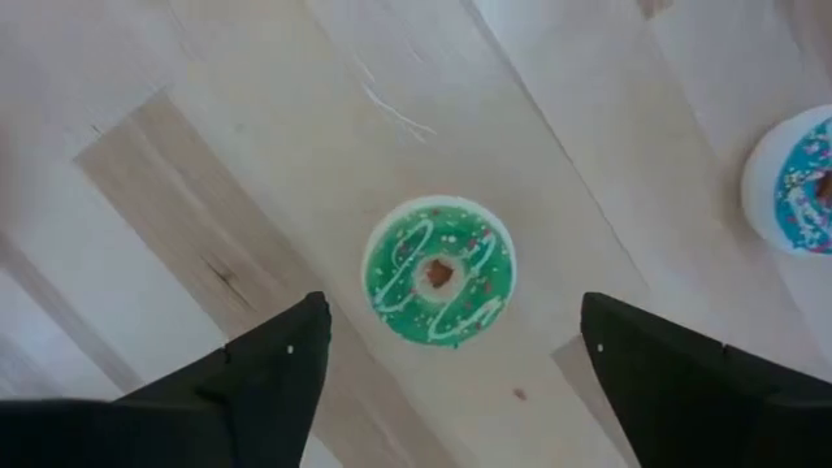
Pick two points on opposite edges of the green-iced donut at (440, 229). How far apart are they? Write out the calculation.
Real size ≈ 4.6 cm
Edge pixels: (364, 260), (514, 281)
Size in the image = sqrt((514 - 364)^2 + (281 - 260)^2) = 151 px
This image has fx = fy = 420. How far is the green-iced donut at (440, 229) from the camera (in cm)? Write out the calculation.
Depth = focal length * real size / size in the image = 420 * 4.6 / 151 = 12.8 cm
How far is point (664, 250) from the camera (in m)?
0.152
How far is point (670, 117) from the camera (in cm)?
14.3
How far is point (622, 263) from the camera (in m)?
0.152
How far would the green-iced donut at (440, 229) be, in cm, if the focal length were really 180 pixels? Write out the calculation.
Depth = focal length * real size / size in the image = 180 * 4.6 / 151 = 5.5 cm
